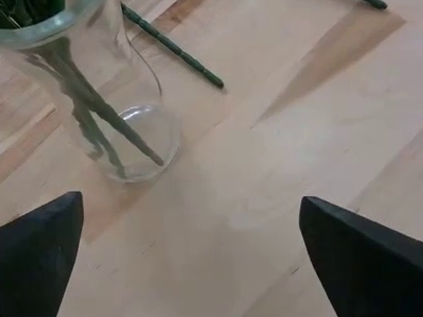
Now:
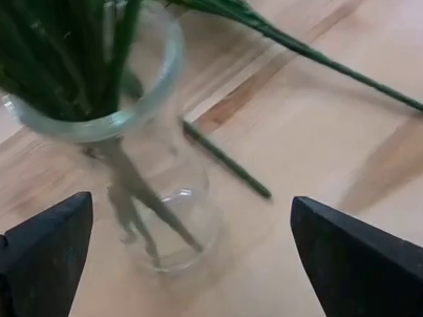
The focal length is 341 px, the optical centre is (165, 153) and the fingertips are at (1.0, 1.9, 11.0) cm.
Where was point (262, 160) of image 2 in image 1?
[217, 54]
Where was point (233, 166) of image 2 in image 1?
[190, 61]
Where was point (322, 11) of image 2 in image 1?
out of view
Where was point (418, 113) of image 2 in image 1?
[361, 3]
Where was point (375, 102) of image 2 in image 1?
out of view
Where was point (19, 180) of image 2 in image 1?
out of view
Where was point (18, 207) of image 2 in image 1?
out of view
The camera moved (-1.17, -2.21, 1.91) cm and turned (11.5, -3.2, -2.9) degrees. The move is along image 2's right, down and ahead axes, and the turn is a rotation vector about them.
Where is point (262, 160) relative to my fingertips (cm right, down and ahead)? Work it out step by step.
In image 1: (217, 54)
Lens distortion: small
Without the rotation = (217, 54) rotated by (-11.5, 3.2, 2.9) degrees = (238, 128)
Shift in y = 128 − 160 = -32 px
Pixels from centre = 128 − 153 = -25 px
Depth = (focal length × move down − pixels from centre × move ahead) ÷ shift = (341 × (-2.21) − (-25) × 1.91) ÷ (-32) = (-753.61 − (-47.75)) ÷ (-32) = -705.86 ÷ (-32) = 22.1 cm
Right of the camera = (x − centre x) × depth ÷ focal length = (262 − 165) × 22.1 ÷ 341 = 6.3 cm
Down from the camera = (y − centre y) × depth ÷ focal length = (160 − 153) × 22.1 ÷ 341 = 0.5 cm
From the fingertips = (right, down, depth) − fingertips = (6.3, 0.5, 22.1) − (1.0, 1.9, 11.0) = (5.3, -1.4, 11.1) cm
Would closing now pinch that exact spot? no
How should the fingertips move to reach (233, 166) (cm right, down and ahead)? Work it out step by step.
In image 1: (190, 61)
Lens distortion: small
Without the rotation = (190, 61) rotated by (-11.5, 3.2, 2.9) degrees = (211, 133)
Shift in y = 133 − 166 = -33 px
Pixels from centre = 133 − 153 = -20 px
Depth = (focal length × move down − pixels from centre × move ahead) ÷ shift = (341 × (-2.21) − (-20) × 1.91) ÷ (-33) = (-753.61 − (-38.2)) ÷ (-33) = -715.41 ÷ (-33) = 21.7 cm
Right of the camera = (x − centre x) × depth ÷ focal length = (233 − 165) × 21.7 ÷ 341 = 4.3 cm
Down from the camera = (y − centre y) × depth ÷ focal length = (166 − 153) × 21.7 ÷ 341 = 0.8 cm
From the fingertips = (right, down, depth) − fingertips = (4.3, 0.8, 21.7) − (1.0, 1.9, 11.0) = (3.3, -1.1, 10.7) cm
Would closing now pinch that exact spot? no
